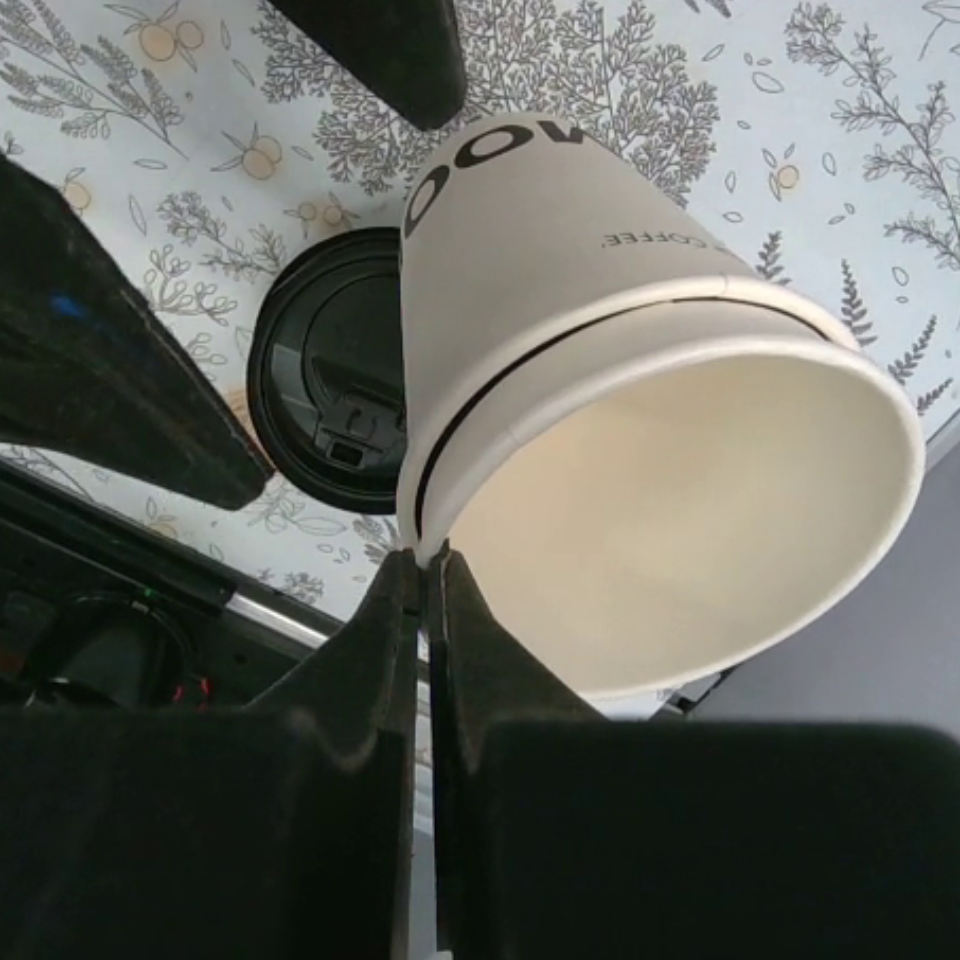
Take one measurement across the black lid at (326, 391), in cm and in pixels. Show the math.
True size: about 8.7 cm
Opposite edges: (321, 243), (330, 502)
Apparent size = sqrt((330 - 321)^2 + (502 - 243)^2) = 259 px
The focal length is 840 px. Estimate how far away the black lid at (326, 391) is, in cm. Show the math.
Depth = focal length * true size / apparent size = 840 * 8.7 / 259 = 28.2 cm
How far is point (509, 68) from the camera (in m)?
0.270
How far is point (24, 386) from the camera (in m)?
0.106
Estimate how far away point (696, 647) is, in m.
0.177
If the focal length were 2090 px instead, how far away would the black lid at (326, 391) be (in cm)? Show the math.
Depth = focal length * true size / apparent size = 2090 * 8.7 / 259 = 70.2 cm
